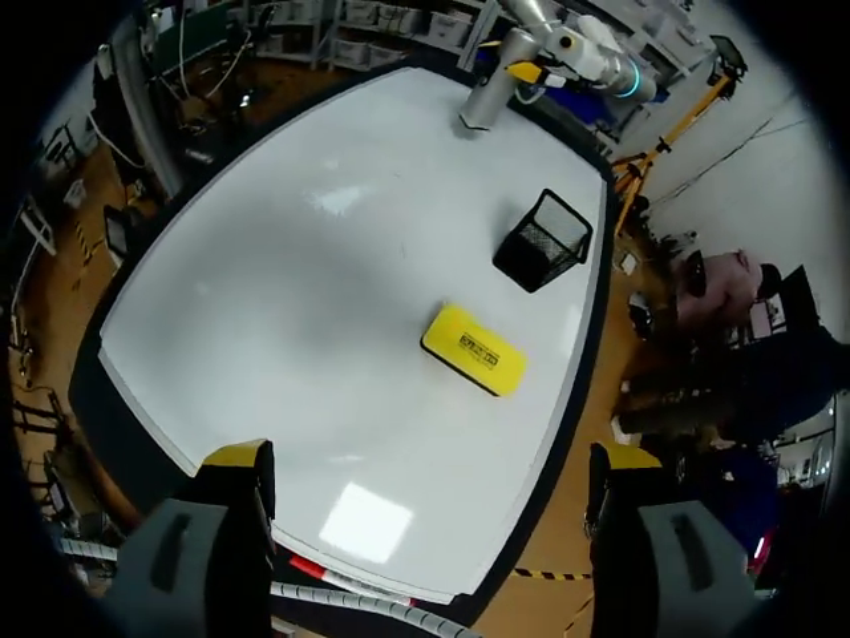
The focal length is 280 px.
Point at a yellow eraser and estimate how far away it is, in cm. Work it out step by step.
Location: (470, 348)
Edges: (434, 322), (520, 380)
Size in the image = √((520 − 434)² + (380 − 322)²) = 104 px
Real size ≈ 10.9 cm
Distance from the camera = focal length × real size ÷ size in the image = 280 × 10.9 ÷ 104 = 29.3 cm
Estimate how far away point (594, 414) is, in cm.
125.7
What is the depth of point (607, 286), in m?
0.407
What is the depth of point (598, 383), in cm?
131.9
